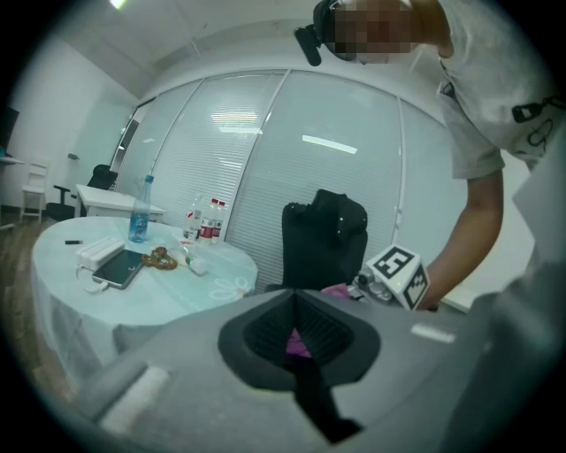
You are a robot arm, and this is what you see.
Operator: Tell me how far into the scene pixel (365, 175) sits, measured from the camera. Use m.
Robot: Roughly 0.820 m
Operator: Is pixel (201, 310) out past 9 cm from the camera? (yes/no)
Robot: Yes
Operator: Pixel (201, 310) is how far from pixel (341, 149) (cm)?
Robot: Roughly 109.4 cm
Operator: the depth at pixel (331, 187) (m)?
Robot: Roughly 0.838 m
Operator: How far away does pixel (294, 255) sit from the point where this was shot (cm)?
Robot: Roughly 59.7 cm
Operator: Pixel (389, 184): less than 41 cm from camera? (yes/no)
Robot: No
